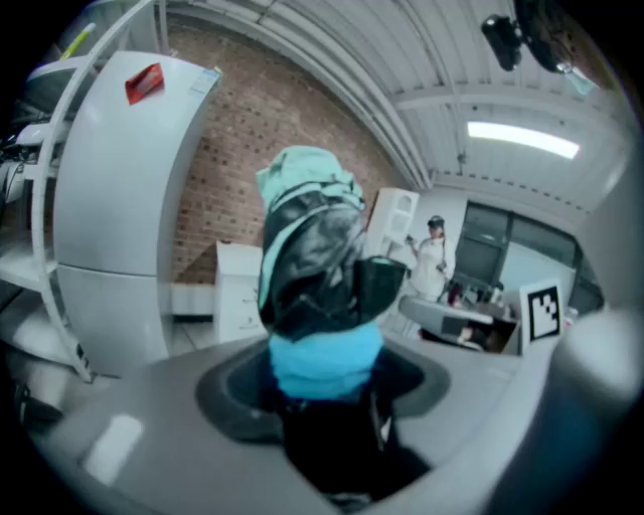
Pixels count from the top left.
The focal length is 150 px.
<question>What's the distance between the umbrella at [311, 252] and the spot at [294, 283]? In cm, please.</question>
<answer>approximately 1.5 centimetres</answer>
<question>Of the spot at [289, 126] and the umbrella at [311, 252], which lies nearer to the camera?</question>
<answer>the umbrella at [311, 252]</answer>
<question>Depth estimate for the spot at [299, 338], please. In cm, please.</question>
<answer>approximately 6.3 centimetres</answer>
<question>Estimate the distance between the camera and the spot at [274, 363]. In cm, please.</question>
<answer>approximately 6.7 centimetres</answer>
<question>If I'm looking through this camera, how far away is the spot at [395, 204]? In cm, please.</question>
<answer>approximately 182.5 centimetres</answer>
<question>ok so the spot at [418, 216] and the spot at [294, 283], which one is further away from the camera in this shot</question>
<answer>the spot at [418, 216]</answer>
